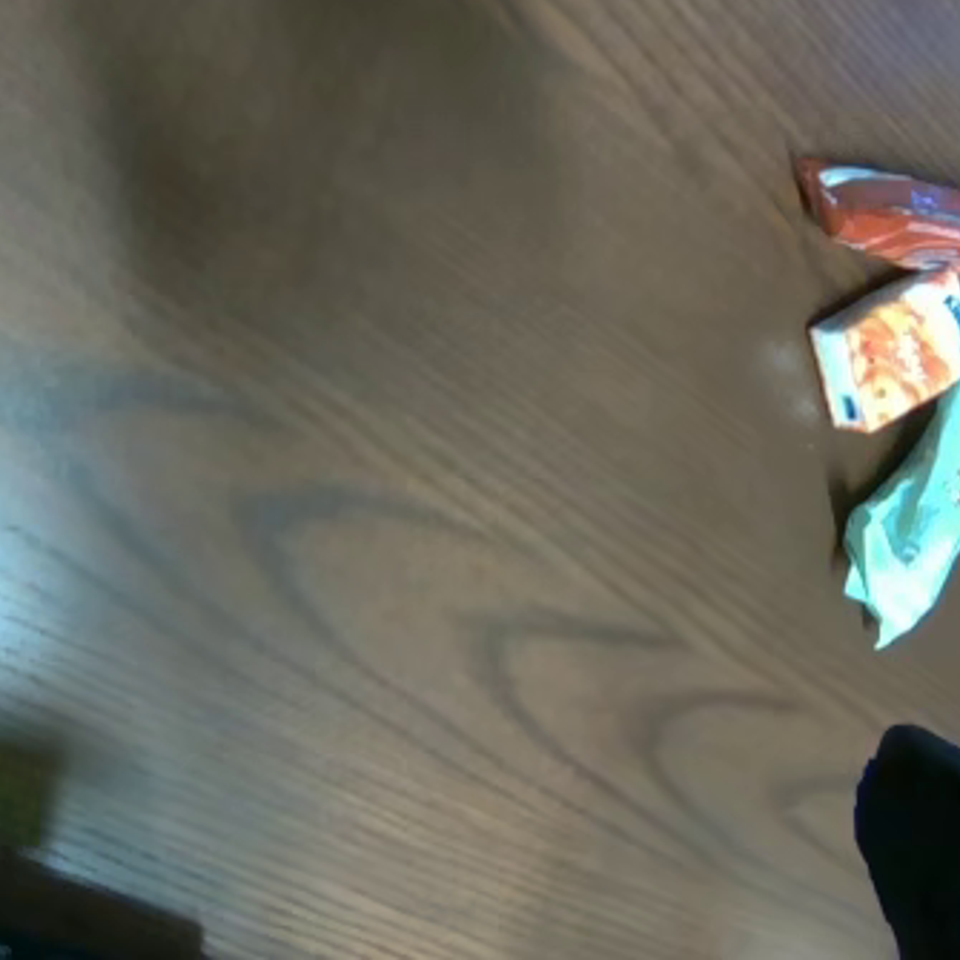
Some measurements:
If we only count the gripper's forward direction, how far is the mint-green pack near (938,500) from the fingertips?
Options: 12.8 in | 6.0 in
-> 12.8 in
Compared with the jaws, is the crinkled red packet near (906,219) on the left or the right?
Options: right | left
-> right
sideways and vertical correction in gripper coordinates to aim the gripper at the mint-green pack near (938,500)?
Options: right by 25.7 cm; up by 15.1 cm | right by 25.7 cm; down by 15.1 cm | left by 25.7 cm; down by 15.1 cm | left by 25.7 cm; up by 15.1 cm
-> right by 25.7 cm; down by 15.1 cm
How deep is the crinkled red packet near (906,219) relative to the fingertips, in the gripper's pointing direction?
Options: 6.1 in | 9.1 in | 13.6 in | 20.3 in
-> 13.6 in
